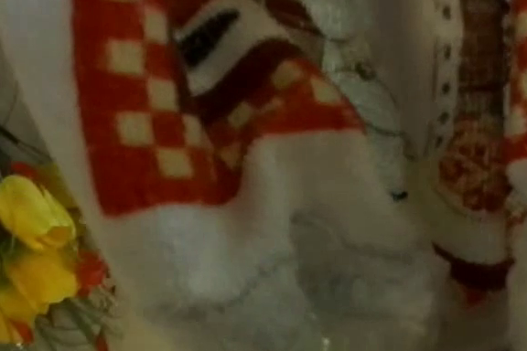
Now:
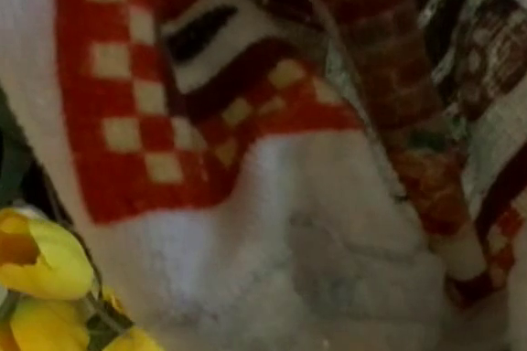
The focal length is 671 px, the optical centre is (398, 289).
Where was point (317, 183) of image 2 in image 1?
moved
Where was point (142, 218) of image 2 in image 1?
moved
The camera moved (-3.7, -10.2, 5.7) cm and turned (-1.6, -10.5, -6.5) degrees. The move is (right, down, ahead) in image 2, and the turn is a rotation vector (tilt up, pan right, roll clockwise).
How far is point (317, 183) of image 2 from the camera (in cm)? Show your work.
Same point in image 1: it moved, so can't triangulate
Estimated depth ≈ 14.6 cm
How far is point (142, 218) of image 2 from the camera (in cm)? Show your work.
Same point in image 1: it moved, so can't triangulate
Estimated depth ≈ 12.5 cm
